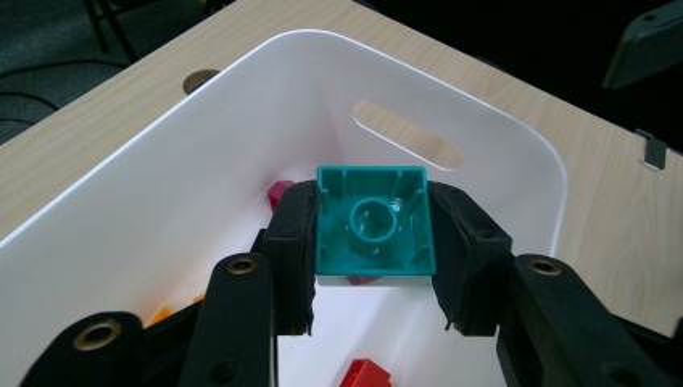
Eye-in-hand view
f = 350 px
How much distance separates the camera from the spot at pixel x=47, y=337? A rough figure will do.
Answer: 6 in
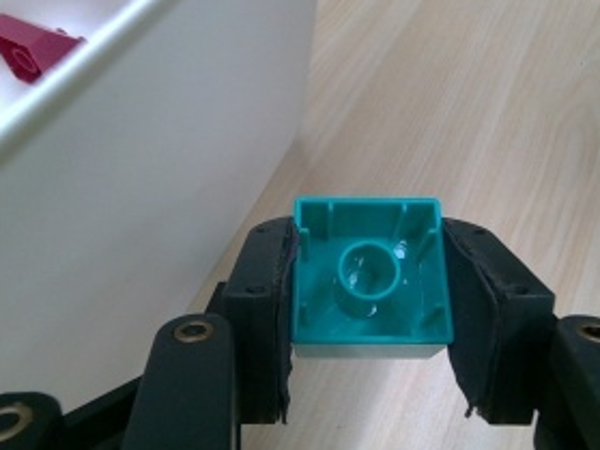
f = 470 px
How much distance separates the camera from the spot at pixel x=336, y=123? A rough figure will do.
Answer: 11 in
